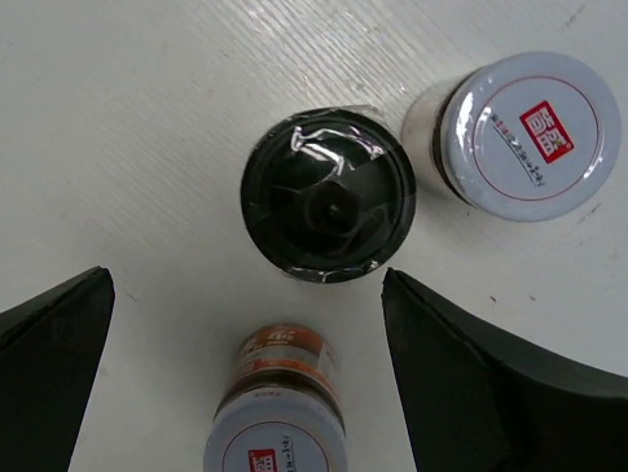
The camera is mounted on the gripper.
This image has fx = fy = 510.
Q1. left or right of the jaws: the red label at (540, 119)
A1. right

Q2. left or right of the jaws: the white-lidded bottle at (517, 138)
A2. right

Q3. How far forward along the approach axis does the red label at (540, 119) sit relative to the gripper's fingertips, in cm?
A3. approximately 6.2 cm

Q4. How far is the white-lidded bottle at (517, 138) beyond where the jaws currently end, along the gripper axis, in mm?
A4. approximately 58 mm

